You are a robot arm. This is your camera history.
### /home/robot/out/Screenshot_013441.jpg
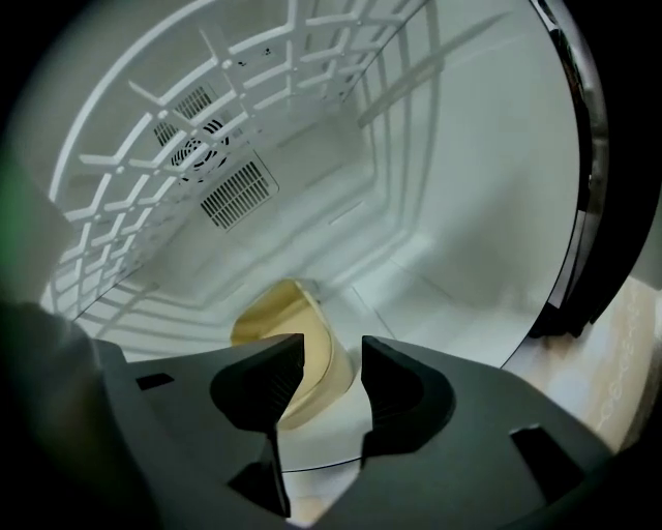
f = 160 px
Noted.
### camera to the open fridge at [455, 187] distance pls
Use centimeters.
The estimated depth of the open fridge at [455, 187] from the camera is 10.5 centimeters.

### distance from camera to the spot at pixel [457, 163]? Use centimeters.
Relative to the camera, the spot at pixel [457, 163] sits at a depth of 8.8 centimeters.

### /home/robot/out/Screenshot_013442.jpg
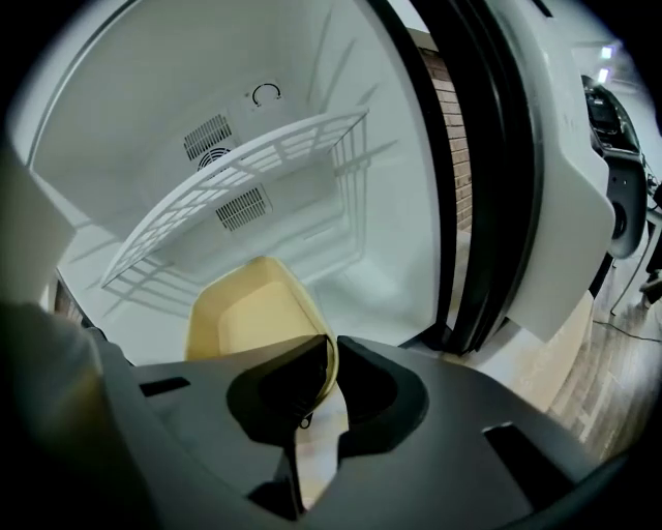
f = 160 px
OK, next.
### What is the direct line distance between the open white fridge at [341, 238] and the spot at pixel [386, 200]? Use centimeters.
The spot at pixel [386, 200] lies at a distance from the open white fridge at [341, 238] of about 17.7 centimeters.

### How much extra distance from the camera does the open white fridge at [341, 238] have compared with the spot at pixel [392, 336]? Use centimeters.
The front-to-back separation from the spot at pixel [392, 336] back to the open white fridge at [341, 238] is 14.6 centimeters.

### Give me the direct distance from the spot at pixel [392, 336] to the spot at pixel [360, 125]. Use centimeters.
A string stretched from the spot at pixel [392, 336] to the spot at pixel [360, 125] would measure 21.8 centimeters.

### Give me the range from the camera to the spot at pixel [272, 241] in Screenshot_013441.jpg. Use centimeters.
Measured from the camera, the spot at pixel [272, 241] in Screenshot_013441.jpg is 20.7 centimeters away.

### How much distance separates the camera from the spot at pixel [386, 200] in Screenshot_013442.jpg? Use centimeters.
From the look of it, the spot at pixel [386, 200] in Screenshot_013442.jpg is 14.0 centimeters from the camera.

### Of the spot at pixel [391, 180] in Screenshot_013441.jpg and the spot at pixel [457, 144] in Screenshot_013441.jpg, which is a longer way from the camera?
Seen from the camera, of the spot at pixel [391, 180] in Screenshot_013441.jpg and the spot at pixel [457, 144] in Screenshot_013441.jpg the further one is the spot at pixel [391, 180] in Screenshot_013441.jpg.

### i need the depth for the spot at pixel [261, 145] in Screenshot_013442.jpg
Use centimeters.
Relative to the camera, the spot at pixel [261, 145] in Screenshot_013442.jpg sits at a depth of 8.9 centimeters.

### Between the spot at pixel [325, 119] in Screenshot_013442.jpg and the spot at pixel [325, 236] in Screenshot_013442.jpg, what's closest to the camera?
For the spot at pixel [325, 119] in Screenshot_013442.jpg versus the spot at pixel [325, 236] in Screenshot_013442.jpg, closer to the camera is the spot at pixel [325, 119] in Screenshot_013442.jpg.

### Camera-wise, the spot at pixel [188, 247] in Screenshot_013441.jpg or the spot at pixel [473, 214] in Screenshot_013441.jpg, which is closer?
For the spot at pixel [188, 247] in Screenshot_013441.jpg versus the spot at pixel [473, 214] in Screenshot_013441.jpg, closer to the camera is the spot at pixel [473, 214] in Screenshot_013441.jpg.

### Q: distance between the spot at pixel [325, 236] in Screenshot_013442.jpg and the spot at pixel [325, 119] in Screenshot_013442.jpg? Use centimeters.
The vector from the spot at pixel [325, 236] in Screenshot_013442.jpg to the spot at pixel [325, 119] in Screenshot_013442.jpg has a length of 22.3 centimeters.

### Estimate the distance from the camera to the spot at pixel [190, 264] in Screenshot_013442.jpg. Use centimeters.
The spot at pixel [190, 264] in Screenshot_013442.jpg lies at roughly 26.2 centimeters from the camera.

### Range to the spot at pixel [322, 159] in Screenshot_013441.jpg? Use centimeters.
Seen from the camera, the spot at pixel [322, 159] in Screenshot_013441.jpg lies at a depth of 18.0 centimeters.

